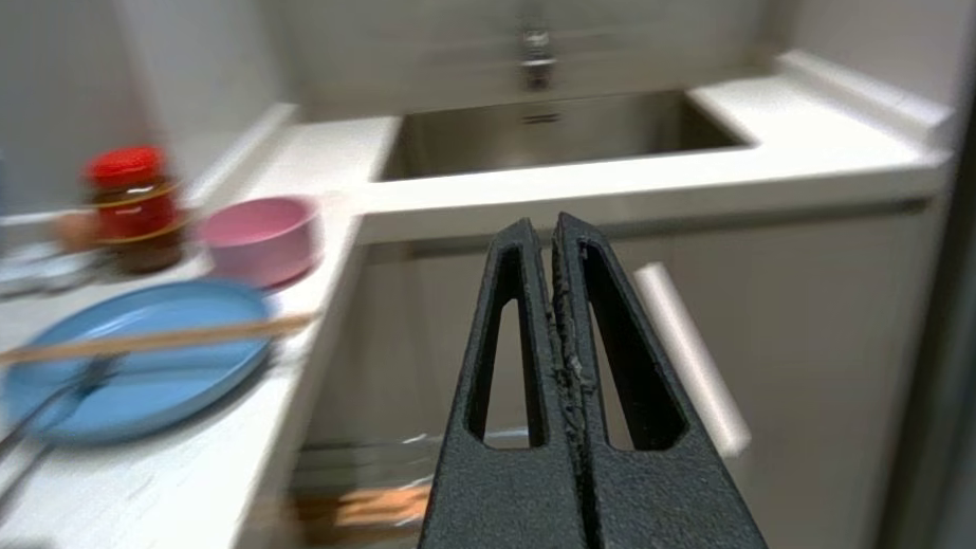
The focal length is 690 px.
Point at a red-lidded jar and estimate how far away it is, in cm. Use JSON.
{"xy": [140, 219], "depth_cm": 67.0}
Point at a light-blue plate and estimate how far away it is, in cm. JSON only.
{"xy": [172, 381], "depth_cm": 50.8}
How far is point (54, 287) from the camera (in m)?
0.673
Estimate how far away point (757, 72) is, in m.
1.193
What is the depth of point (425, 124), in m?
1.266
